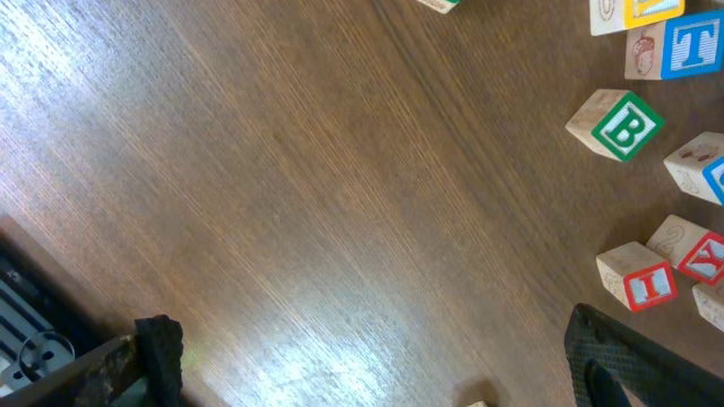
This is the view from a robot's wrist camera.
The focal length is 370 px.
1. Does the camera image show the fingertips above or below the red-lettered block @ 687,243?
The fingertips appear below the red-lettered block @ 687,243 in the camera image.
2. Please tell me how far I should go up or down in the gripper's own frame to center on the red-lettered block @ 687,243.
Go 5.5 cm down.
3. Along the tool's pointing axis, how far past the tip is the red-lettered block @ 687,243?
Approximately 13.1 cm.
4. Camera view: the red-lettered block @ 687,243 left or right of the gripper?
Confirmed: right.
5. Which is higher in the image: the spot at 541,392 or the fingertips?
In the image, the fingertips appear higher than the spot at 541,392.
